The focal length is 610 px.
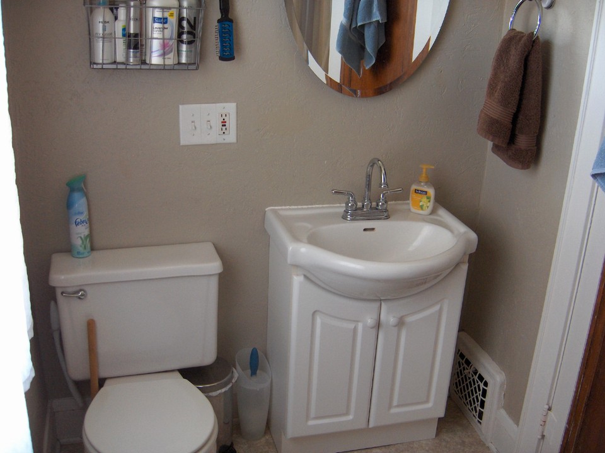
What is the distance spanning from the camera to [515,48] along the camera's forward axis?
1.69 meters

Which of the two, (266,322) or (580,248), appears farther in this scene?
(266,322)

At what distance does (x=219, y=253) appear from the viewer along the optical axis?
1.96 metres

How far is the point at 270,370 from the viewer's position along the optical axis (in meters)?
2.07

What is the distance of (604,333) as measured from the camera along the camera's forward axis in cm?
157

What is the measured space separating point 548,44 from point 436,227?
24.1 inches

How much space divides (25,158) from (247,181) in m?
0.64

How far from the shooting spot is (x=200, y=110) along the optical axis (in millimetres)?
1785

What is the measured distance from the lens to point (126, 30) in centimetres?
159

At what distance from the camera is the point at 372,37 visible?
6.00 feet

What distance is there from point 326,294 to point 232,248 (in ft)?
1.29

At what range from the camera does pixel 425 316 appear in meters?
1.85

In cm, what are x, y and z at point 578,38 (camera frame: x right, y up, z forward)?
(73, 50, 161)

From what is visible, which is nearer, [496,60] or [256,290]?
[496,60]

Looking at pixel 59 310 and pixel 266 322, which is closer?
pixel 59 310

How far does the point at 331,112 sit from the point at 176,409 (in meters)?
0.98

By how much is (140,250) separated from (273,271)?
420mm

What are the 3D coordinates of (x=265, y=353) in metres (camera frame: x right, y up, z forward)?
(-0.13, -0.45, 2.15)

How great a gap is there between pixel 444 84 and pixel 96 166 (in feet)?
3.63

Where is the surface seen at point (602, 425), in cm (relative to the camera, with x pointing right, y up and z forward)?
(80, -53, 164)

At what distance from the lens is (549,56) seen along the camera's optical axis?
5.71 ft
